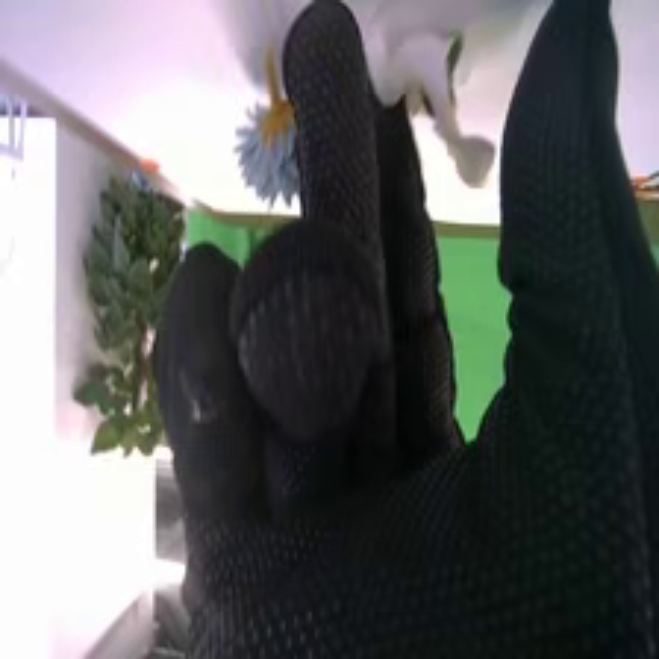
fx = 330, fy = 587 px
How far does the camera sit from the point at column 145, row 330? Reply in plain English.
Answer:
The point at column 145, row 330 sits about 2.00 meters away.
